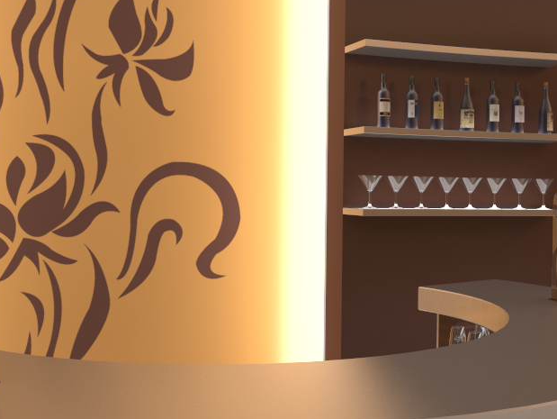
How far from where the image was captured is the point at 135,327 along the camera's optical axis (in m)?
4.57

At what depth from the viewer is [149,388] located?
1640 millimetres

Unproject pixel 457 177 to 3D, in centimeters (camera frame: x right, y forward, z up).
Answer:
(102, 450, 18)

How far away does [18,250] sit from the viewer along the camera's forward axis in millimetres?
4261

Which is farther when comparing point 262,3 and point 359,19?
point 262,3

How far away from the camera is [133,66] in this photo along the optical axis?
4.51 m

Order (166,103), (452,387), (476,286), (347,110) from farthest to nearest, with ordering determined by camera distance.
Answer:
(166,103), (347,110), (476,286), (452,387)

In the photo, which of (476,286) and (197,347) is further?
(197,347)

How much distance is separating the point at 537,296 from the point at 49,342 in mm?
2598

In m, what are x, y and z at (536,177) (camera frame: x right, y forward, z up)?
(1.52, 4.61, 0.18)

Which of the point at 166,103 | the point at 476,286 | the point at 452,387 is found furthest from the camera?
the point at 166,103

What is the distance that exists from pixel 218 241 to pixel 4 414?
3336 mm

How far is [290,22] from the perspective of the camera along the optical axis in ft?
16.3

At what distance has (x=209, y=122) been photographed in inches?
186

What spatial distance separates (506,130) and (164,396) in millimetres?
3461

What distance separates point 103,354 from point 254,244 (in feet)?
3.55

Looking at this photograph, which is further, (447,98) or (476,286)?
(447,98)

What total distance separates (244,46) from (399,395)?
3.54 meters

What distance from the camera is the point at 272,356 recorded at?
4.98 meters

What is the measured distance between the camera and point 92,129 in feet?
14.5

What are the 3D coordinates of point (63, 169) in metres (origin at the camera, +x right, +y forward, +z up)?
(-1.15, 4.35, 0.21)

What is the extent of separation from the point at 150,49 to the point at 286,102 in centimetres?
91

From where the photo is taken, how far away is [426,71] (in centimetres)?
443
